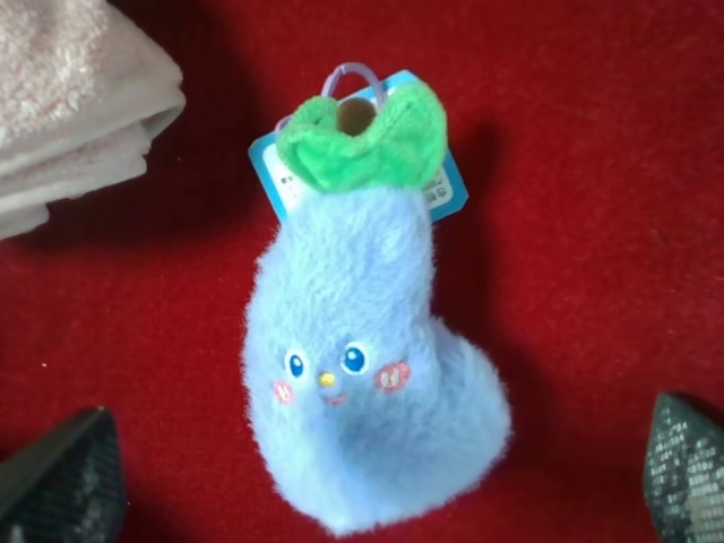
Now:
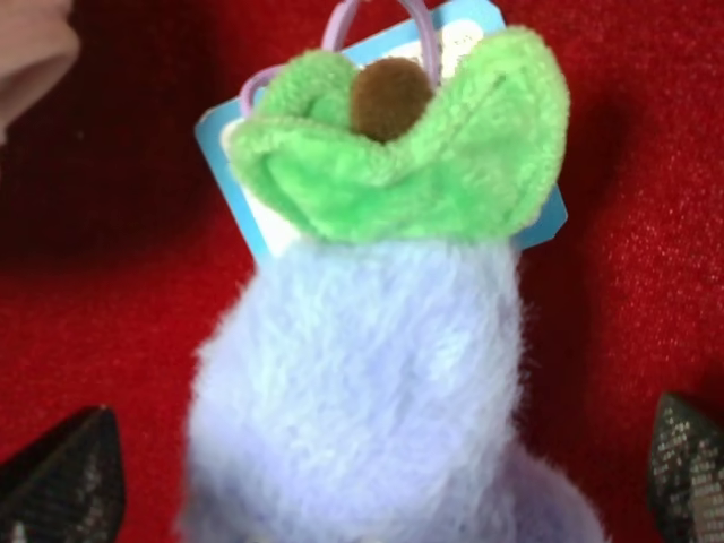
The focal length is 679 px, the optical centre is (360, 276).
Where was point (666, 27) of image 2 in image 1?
[514, 86]
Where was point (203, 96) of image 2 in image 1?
[252, 133]
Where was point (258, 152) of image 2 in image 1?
[291, 142]
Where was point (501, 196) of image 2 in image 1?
[415, 163]
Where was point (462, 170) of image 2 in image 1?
[393, 149]
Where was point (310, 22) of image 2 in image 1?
[314, 89]
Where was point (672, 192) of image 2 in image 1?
[528, 180]
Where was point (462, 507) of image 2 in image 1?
[401, 321]
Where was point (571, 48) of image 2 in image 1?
[461, 100]
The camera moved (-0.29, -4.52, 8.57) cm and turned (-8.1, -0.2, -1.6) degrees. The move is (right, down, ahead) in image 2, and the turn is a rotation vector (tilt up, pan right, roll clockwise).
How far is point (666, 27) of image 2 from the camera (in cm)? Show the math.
Same point in image 1: (514, 86)
Lens distortion: small
With the camera's turn undone = (514, 86) rotated by (8.1, 0.2, 1.6) degrees = (531, -18)
Parallax in x = 531 - 666 = -135 px
Pixels from centre = 531 - 360 = 171 px
Depth = (focal length * move right - pixels from centre * move ahead) / parallax = (679 * (-0.29) - 171 * 8.57) / (-135) = (-196.91 - 1465.47) / (-135) = -1662.38 / (-135) = 12.3 cm
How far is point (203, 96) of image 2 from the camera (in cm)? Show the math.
Same point in image 1: (252, 133)
Lens distortion: small
With the camera's turn undone = (252, 133) rotated by (8.1, 0.2, 1.6) degrees = (256, 26)
Parallax in y = 26 - 96 = -70 px
Pixels from centre = 26 - 276 = -250 px
Depth = (focal length * move down - pixels from centre * move ahead) / parallax = (679 * (-4.52) - (-250) * 8.57) / (-70) = (-3069.08 - (-2142.5)) / (-70) = -926.58 / (-70) = 13.2 cm
